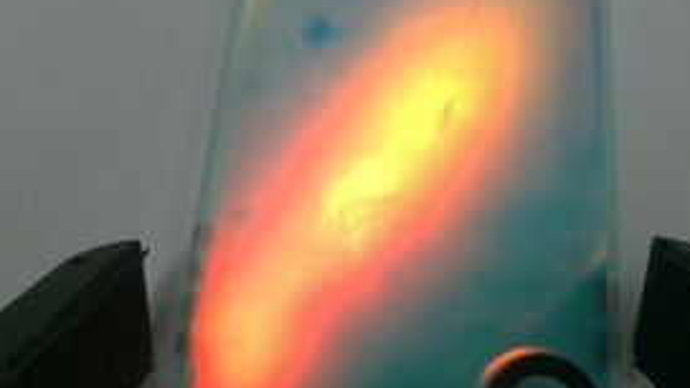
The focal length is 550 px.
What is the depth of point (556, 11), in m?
0.119
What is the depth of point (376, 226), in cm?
10.7
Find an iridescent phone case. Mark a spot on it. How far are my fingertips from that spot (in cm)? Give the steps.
Where the fingertips would meet: at (379, 267), depth ≈ 11.4 cm
Iridescent phone case: at (402, 244), depth ≈ 10.6 cm
Ahead = object depth − fingertip depth = 10.6 − 11.4 = -0.8 cm
Right of the fingertips ≈ 0.4 cm
Down from the fingertips ≈ -0.5 cm
Total distance = √(ahead² + right² + down²) = √((-0.8)² + 0.4² + (-0.5)²) = 1.0 cm
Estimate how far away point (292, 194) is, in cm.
11.0
